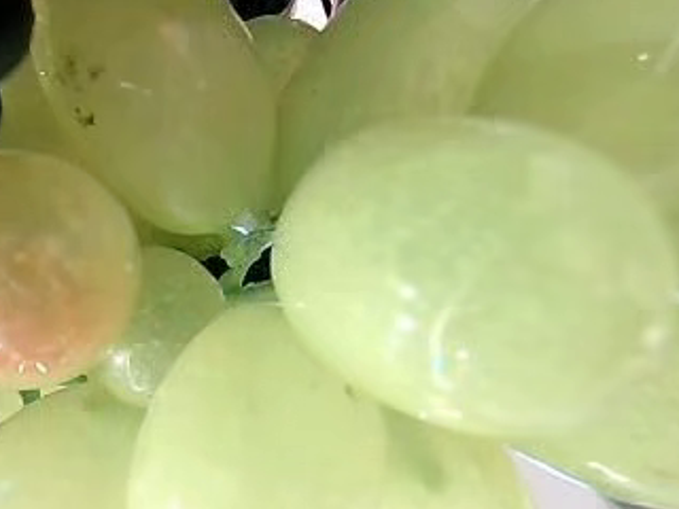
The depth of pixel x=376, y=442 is 74 millimeters.
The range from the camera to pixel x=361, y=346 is 67 millimeters.
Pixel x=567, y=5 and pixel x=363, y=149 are 24 millimeters apart.
